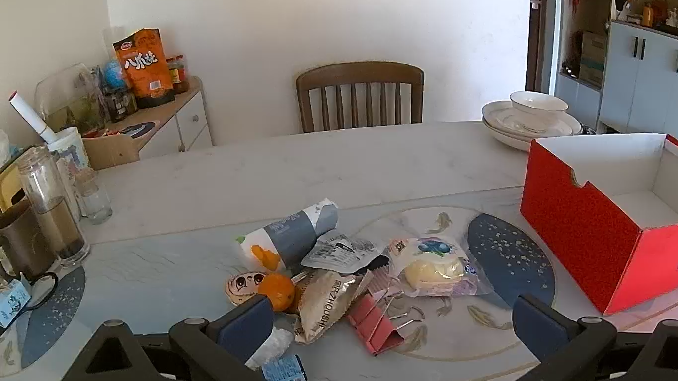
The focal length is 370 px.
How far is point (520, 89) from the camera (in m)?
1.48
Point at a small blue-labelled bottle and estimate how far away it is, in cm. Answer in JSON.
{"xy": [284, 371], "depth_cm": 27.4}
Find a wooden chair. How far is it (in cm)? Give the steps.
Position in the image: (360, 75)
Edges: (297, 100), (424, 89)
Size in the image = sqrt((424 - 297)^2 + (100 - 89)^2) = 127 px
Actual size ≈ 45.2 cm
Distance = focal length * actual size / size in the image = 370 * 45.2 / 127 = 131.7 cm
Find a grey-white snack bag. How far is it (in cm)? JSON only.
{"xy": [291, 233], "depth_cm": 37.6}
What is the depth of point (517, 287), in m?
0.38
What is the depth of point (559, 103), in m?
0.66
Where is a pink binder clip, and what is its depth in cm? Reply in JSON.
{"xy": [375, 327], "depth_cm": 31.9}
